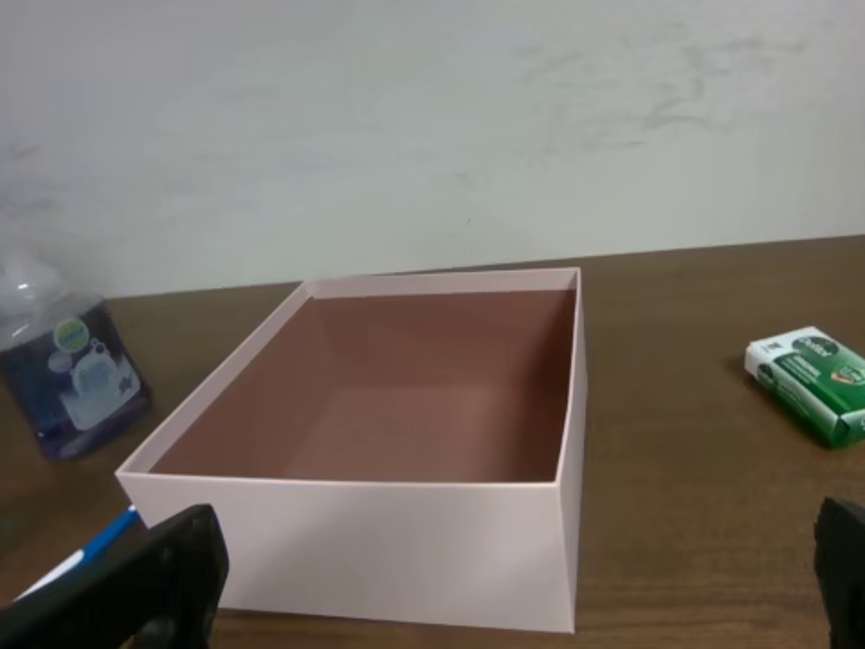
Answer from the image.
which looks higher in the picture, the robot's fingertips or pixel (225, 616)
the robot's fingertips
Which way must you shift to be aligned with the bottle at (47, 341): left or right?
left
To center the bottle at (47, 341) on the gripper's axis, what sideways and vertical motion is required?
left 0.311 m and down 0.103 m
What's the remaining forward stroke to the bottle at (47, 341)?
approx. 0.277 m
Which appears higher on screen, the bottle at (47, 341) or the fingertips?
the bottle at (47, 341)
